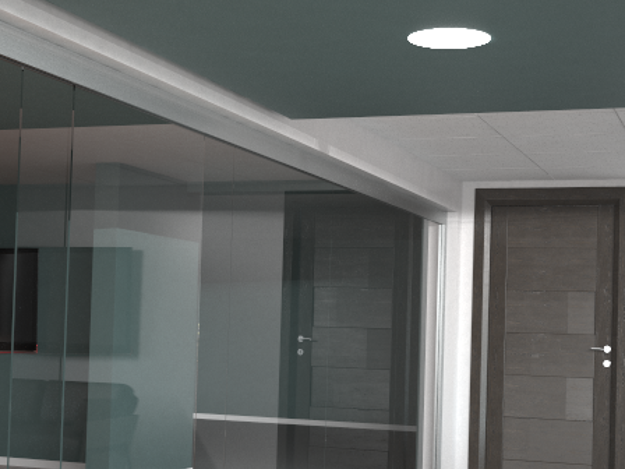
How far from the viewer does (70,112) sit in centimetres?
382

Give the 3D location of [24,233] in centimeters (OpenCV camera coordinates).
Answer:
(-84, 0, 357)

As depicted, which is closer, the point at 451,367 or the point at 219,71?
the point at 219,71

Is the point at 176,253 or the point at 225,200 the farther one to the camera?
the point at 225,200

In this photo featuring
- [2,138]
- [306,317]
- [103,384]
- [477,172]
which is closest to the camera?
[103,384]

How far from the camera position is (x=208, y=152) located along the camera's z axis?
478 centimetres

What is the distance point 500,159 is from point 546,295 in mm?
1325

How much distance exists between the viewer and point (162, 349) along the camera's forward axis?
4.40m

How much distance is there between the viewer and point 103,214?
3.99m

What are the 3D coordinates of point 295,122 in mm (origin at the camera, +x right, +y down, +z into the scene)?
(-77, -489, 5426)

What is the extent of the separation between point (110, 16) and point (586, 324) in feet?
17.8

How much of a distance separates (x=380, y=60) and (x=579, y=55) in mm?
636

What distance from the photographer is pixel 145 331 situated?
4.27 m

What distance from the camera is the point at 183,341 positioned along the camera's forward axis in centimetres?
456

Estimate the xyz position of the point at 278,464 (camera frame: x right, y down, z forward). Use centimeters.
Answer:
(-15, 103, 549)

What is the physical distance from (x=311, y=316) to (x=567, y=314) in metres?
2.96

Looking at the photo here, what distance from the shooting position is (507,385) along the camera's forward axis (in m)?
8.43

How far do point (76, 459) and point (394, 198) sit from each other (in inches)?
146

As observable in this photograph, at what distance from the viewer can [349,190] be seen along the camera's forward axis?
647cm

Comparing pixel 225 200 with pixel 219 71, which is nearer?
pixel 219 71

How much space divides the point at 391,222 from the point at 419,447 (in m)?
1.58

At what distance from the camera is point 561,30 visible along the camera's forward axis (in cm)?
364

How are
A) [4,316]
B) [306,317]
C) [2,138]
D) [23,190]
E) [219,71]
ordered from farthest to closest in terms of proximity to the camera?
[4,316]
[2,138]
[306,317]
[219,71]
[23,190]
